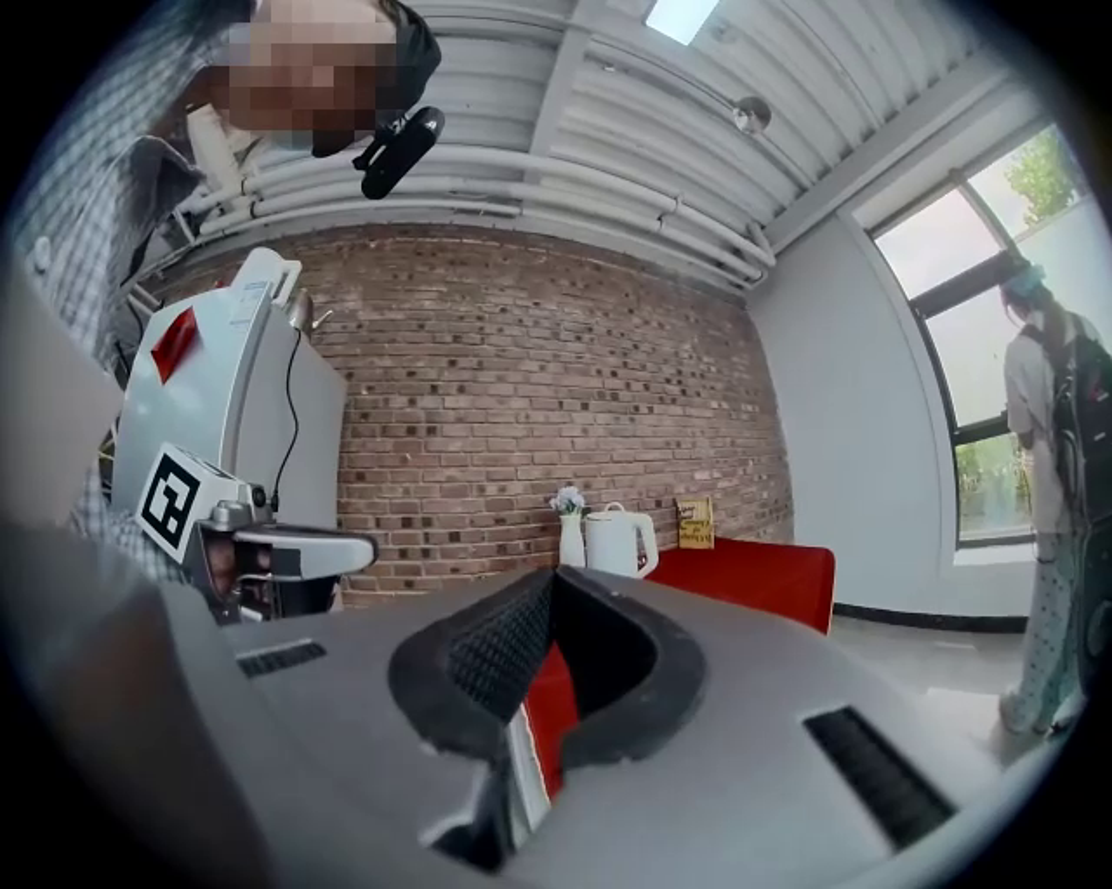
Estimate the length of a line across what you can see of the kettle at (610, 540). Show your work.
Real size ≈ 18.7 cm
Endpoints: (586, 540), (655, 540)
Apparent size = 655 - 586 = 69 px
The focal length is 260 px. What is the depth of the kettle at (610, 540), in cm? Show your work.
Distance from the camera = focal length * real size / apparent size = 260 * 18.7 / 69 = 70.5 cm
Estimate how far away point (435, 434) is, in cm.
97.4
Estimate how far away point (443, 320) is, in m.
1.06
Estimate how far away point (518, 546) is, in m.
0.98
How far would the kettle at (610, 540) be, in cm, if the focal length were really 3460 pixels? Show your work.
Distance from the camera = focal length * real size / apparent size = 3460 * 18.7 / 69 = 937.7 cm
